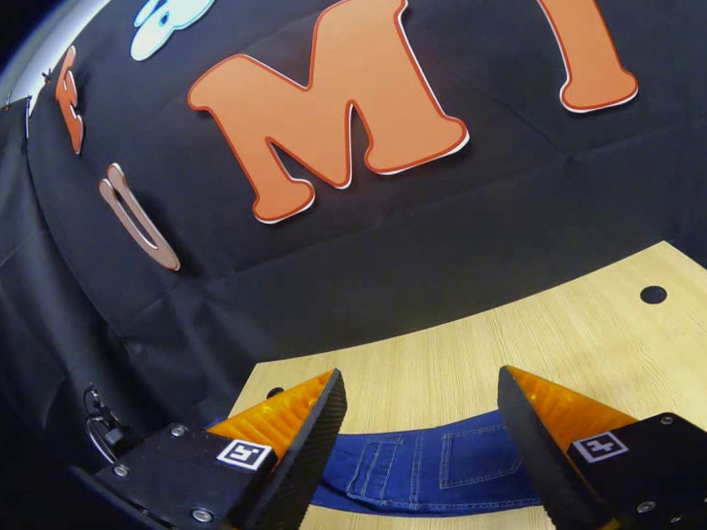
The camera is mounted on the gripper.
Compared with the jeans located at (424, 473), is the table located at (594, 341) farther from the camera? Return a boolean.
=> True
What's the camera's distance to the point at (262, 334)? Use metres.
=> 0.705 m.
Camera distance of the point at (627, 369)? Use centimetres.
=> 30.2 cm.
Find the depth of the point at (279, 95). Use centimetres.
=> 36.3 cm.
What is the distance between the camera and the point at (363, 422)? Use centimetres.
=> 50.4 cm.
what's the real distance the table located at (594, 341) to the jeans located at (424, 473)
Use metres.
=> 0.359 m.
